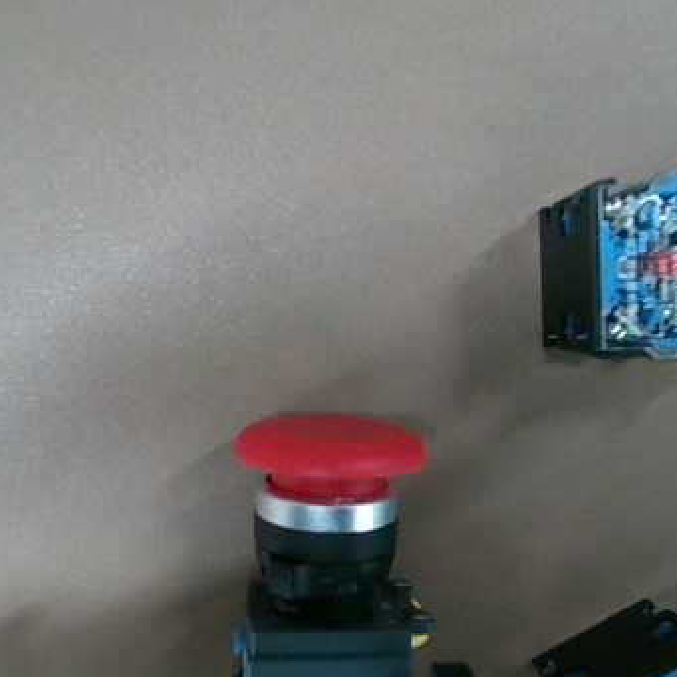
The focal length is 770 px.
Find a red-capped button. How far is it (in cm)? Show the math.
Pixel: (318, 457)
Opposite edges: (239, 458), (425, 458)
Size in the image = 425 - 239 = 186 px
Physical size ~ 3.7 cm
Distance = focal length * physical size / size in the image = 770 * 3.7 / 186 = 15.3 cm
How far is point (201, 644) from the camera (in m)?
0.179
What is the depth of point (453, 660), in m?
0.184
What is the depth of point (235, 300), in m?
0.174
